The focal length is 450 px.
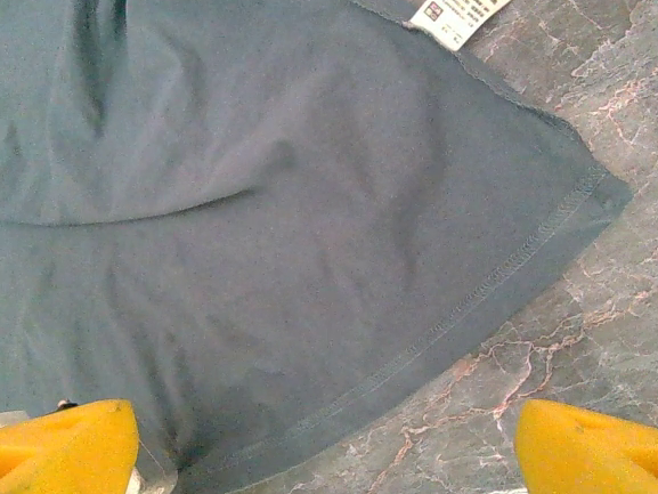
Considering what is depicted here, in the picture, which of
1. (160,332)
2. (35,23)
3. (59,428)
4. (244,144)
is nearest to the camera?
(59,428)

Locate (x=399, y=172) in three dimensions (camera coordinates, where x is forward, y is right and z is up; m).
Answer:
(0.240, 0.038, 0.040)

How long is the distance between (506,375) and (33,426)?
19.8cm

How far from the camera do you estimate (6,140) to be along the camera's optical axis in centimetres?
38.1

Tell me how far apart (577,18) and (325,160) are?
0.458ft

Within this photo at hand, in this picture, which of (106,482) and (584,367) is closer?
(106,482)

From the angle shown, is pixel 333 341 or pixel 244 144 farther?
pixel 244 144

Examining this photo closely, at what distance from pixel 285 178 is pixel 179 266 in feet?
0.32

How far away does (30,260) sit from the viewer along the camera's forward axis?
364mm

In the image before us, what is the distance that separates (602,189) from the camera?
0.20 m

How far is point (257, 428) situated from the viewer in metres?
0.27

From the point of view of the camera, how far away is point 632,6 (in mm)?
200

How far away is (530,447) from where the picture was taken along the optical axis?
3.46 inches

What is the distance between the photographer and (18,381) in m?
0.37

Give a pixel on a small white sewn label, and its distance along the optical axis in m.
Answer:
(465, 6), 0.228 m

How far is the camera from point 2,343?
37.6cm

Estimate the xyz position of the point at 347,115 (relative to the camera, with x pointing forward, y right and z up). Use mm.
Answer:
(253, 10, 74)

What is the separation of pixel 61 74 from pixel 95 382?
24.4cm
